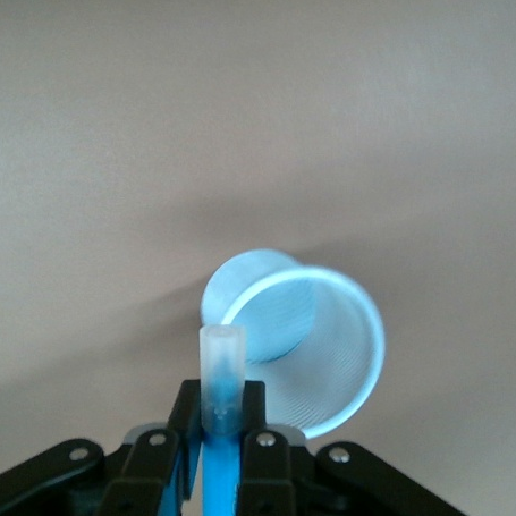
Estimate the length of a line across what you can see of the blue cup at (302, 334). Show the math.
Real size ≈ 12.1 cm
Endpoints: (249, 252), (353, 411)
Apparent size = √((353 − 249)² + (411 − 252)²) = 190 px
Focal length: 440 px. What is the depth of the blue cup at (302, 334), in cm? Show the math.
Distance from the camera = focal length × real size ÷ apparent size = 440 × 12.1 ÷ 190 = 28.0 cm
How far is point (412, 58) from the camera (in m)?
0.315
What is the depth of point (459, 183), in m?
0.334
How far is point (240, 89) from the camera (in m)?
0.293
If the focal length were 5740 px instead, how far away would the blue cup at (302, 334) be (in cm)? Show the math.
Distance from the camera = focal length × real size ÷ apparent size = 5740 × 12.1 ÷ 190 = 365.5 cm
